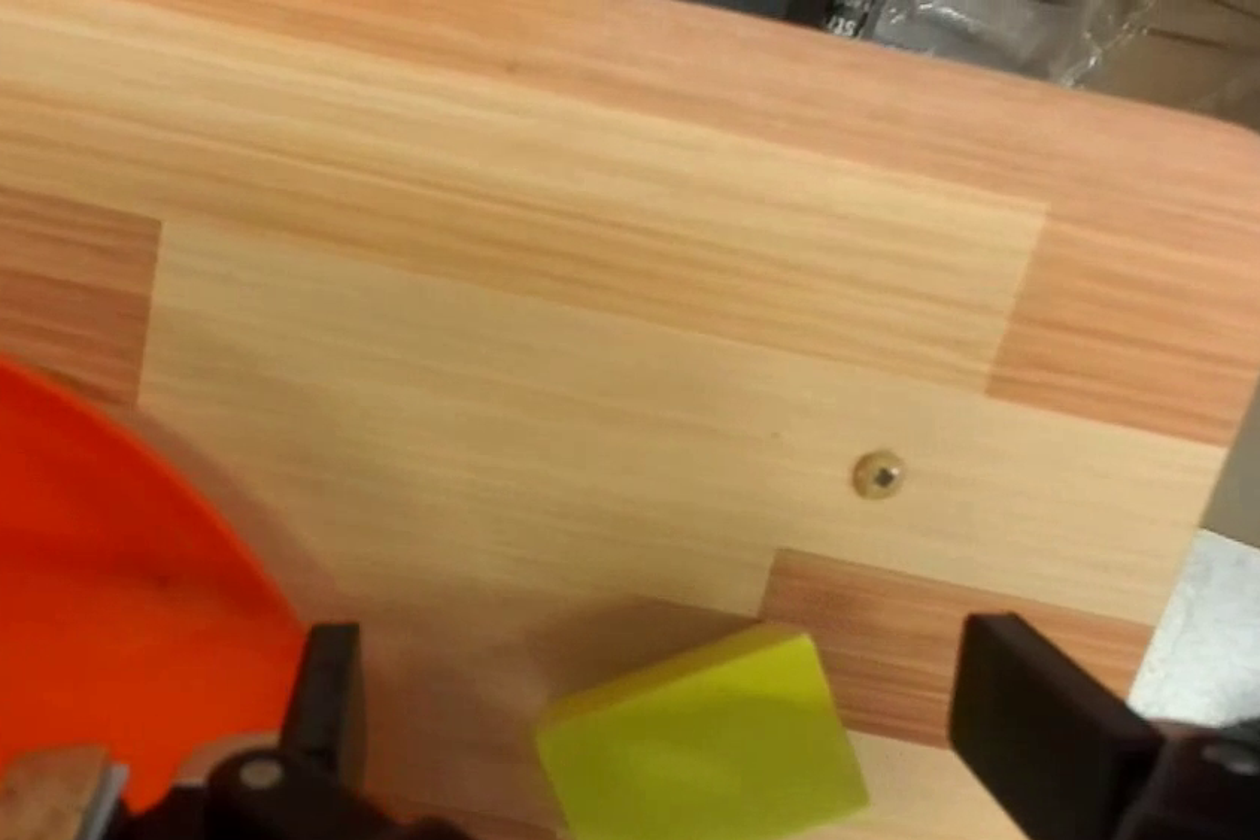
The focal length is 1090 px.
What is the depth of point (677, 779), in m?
0.17
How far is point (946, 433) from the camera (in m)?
0.18
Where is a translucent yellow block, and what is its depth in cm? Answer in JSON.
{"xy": [700, 763], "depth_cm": 16.9}
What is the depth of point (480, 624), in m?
0.19
